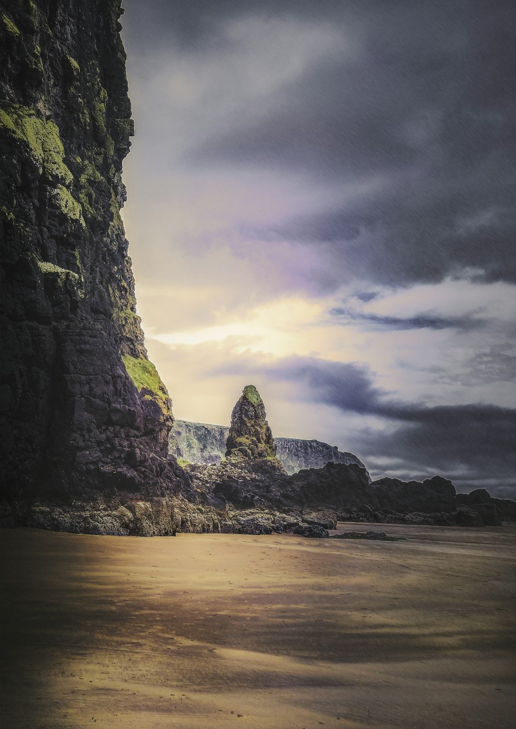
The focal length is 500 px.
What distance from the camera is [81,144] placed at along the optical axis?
3300 centimetres

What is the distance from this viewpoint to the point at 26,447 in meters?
21.4

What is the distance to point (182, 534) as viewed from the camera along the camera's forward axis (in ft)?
73.2

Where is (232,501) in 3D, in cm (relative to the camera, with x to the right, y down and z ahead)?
(-288, 1542, 5616)

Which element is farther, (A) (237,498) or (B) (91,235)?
(A) (237,498)

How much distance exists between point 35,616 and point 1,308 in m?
16.7

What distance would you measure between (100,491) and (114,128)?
30.6 metres

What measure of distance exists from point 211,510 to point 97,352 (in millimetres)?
11855

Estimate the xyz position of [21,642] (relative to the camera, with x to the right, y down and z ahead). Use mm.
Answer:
(-2821, 3310, 5938)

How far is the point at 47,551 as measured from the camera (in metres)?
12.7

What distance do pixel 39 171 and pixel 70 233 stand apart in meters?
3.80

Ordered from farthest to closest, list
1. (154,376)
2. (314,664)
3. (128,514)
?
(154,376) → (128,514) → (314,664)

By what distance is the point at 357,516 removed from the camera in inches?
2243

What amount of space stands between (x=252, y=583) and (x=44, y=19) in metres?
29.2

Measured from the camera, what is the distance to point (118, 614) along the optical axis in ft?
24.8

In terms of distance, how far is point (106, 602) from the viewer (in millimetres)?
8203

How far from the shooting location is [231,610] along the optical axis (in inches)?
327

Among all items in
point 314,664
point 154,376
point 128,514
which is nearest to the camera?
point 314,664

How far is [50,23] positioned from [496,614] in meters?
34.4

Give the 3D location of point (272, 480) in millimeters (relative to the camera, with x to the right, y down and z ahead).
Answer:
(2010, 15870, 68062)

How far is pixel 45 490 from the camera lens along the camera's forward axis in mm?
22172

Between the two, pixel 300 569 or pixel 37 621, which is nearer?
pixel 37 621

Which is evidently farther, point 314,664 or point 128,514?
point 128,514
